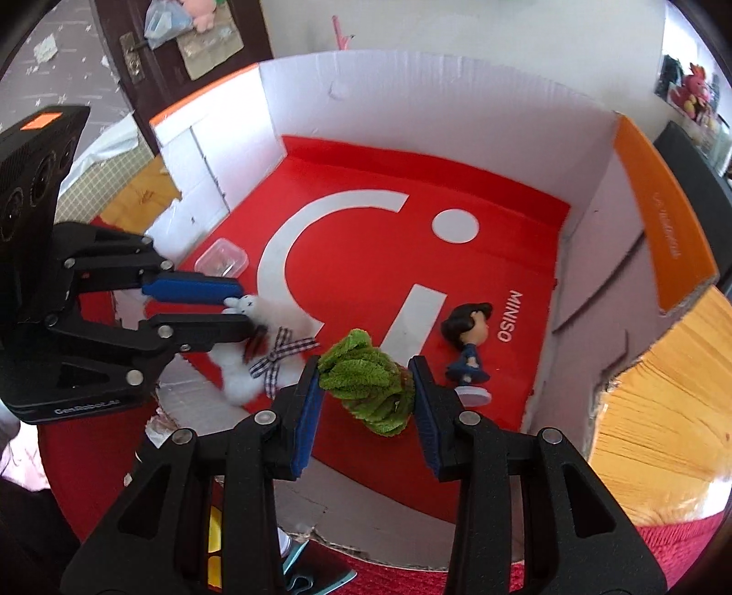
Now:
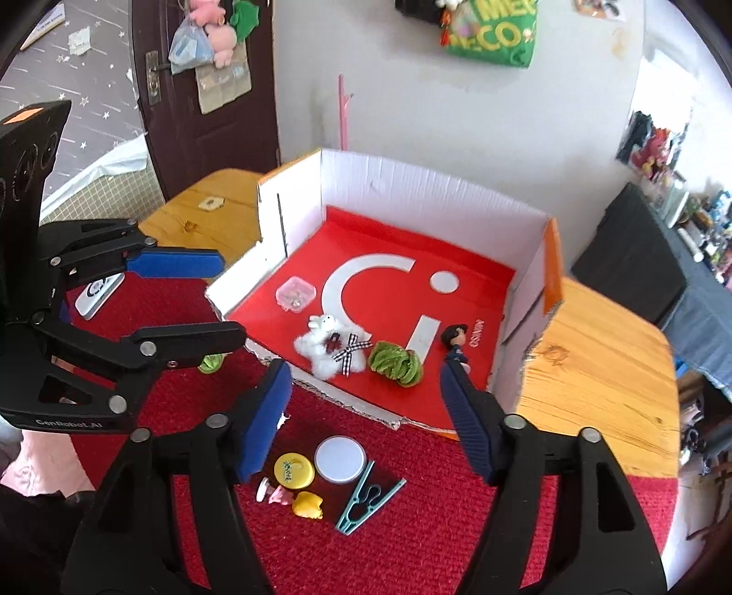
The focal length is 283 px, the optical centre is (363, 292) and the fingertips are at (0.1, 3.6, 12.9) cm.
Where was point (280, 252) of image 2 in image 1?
[217, 207]
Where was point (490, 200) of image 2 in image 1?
[517, 85]
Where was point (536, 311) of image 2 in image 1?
[629, 281]
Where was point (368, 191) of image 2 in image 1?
[329, 101]
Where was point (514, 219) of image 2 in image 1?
[561, 117]
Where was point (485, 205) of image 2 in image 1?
[509, 95]
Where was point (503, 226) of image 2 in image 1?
[543, 129]
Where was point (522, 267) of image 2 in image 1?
[582, 198]
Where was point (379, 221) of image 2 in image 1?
[355, 144]
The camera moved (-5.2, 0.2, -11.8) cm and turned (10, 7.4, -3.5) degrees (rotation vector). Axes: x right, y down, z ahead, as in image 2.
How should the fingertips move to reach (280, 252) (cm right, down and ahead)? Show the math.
In image 1: (217, 207)
Lens distortion: too large to triangulate
Depth by eye ≈ 32.8 cm
Right of the camera ≈ -10.0 cm
Down from the camera ≈ -4.7 cm
From the fingertips = (right, down, depth) - fingertips = (-10.0, -4.7, 32.8) - (0.1, 3.6, 12.9) = (-10.1, -8.3, 19.9) cm
Between the fingers? no
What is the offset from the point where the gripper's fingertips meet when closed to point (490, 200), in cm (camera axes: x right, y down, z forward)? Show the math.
In image 1: (517, 85)
Lens distortion: too large to triangulate
Depth by eye ≈ 26.3 cm
Right of the camera ≈ 13.2 cm
Down from the camera ≈ -9.6 cm
From the fingertips = (right, down, depth) - fingertips = (13.2, -9.6, 26.3) - (0.1, 3.6, 12.9) = (13.1, -13.2, 13.4) cm
Between the fingers? no
